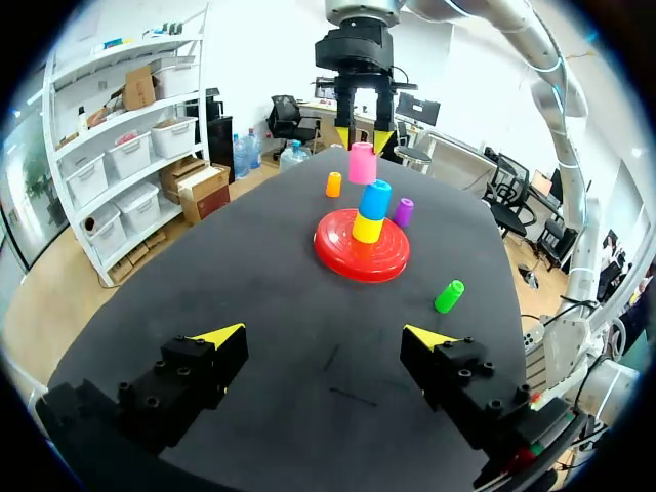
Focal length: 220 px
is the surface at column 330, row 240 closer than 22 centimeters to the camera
no
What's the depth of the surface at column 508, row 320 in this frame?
I'd say 29.6 centimeters.
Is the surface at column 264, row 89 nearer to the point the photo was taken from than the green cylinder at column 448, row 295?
no
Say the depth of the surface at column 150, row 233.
The camera is 116.0 centimeters from the surface at column 150, row 233.
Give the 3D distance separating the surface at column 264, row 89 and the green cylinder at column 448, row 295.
roughly 292.6 centimeters
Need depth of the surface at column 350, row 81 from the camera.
Depth: 20.9 centimeters.
